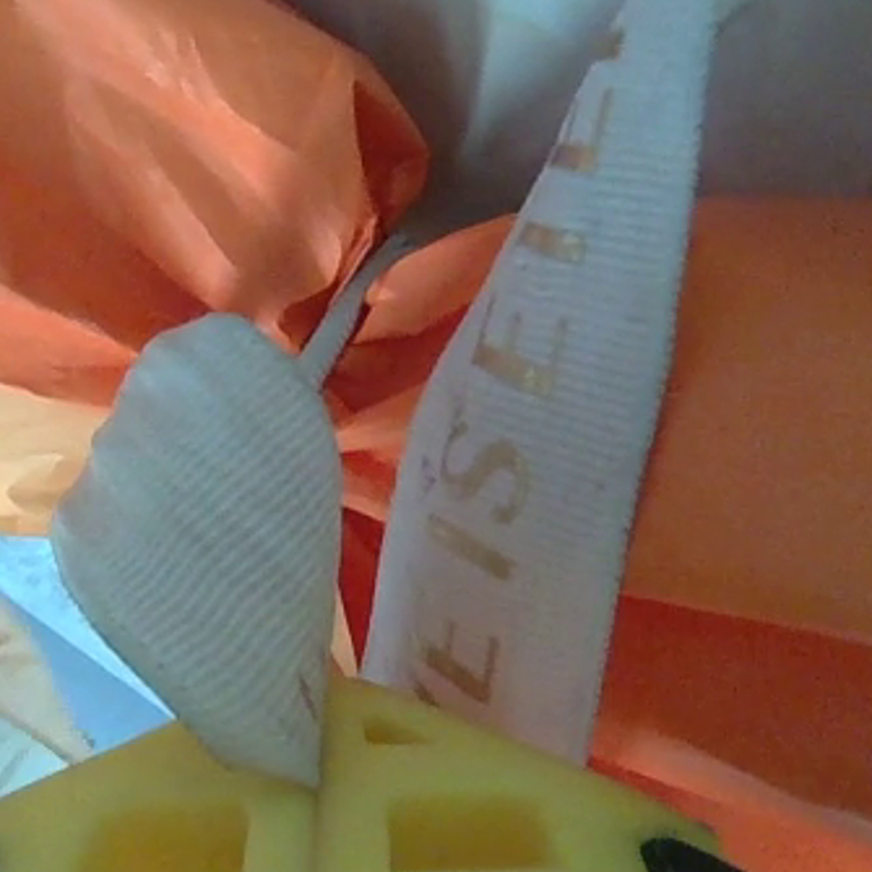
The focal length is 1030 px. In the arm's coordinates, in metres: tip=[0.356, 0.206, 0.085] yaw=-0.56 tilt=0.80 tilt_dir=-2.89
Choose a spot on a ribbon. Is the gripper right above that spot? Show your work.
Ribbon: pixel (563, 386)
Where the gripper would land: (421, 564)
Error right in the picture ~ 0.004 m
Error up in the picture ~ 0.020 m
Picture right, in the arm's axes = (cos(yaw), sin(yaw)) = (cos(-0.56), sin(-0.56)) = (0.847, -0.531)
Picture up, in the arm's axes = (-sin(yaw), cos(yaw)) = (0.531, 0.847)
Move = error right * picture right + error up * picture up = 0.004 * (0.847, -0.531) + 0.020 * (0.531, 0.847) = (0.014, 0.015) m
Target = tip + move = (0.356, 0.206) + (0.014, 0.015) = (0.370, 0.221) m
Length of the move = sqrt(0.014**2 + 0.015**2) = 0.021 m
Lined up (within 0.02 m)? 0.021 >= 0.02, so no
